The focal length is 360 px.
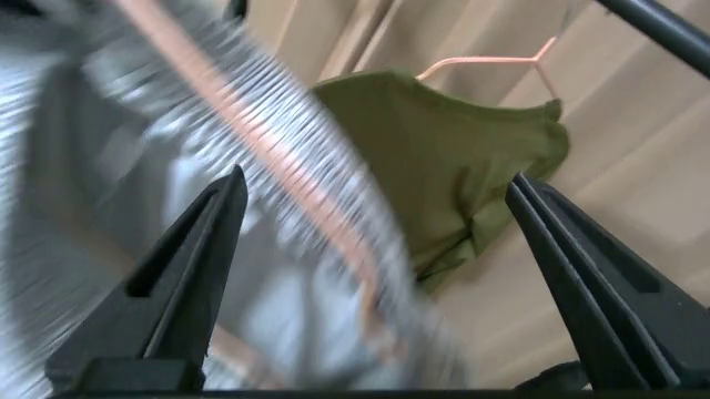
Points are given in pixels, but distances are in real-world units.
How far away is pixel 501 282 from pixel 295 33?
0.625 meters

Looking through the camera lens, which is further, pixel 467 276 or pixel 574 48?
pixel 467 276

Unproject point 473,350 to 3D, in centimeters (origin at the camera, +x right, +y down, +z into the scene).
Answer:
(25.8, 32.1, 75.0)

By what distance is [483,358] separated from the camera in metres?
0.744

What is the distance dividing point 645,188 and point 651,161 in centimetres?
3.8

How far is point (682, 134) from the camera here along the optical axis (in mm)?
423

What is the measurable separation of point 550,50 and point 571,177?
17.9cm

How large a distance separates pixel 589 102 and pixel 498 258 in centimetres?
29.1

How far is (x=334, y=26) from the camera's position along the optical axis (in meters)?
0.722

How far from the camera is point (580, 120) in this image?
478mm

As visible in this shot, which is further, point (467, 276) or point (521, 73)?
point (467, 276)

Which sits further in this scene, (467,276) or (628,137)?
(467,276)

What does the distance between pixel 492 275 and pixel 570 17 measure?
0.422m

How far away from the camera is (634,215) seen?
0.485 m

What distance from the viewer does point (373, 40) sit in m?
0.684

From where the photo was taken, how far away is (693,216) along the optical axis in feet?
1.471

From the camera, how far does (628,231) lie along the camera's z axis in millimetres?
496

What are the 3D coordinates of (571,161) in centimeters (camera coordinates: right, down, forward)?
(31.2, -5.1, 50.4)

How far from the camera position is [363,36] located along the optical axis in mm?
702

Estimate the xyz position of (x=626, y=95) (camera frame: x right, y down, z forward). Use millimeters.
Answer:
(341, -125, 440)

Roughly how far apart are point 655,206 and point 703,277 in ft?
0.371
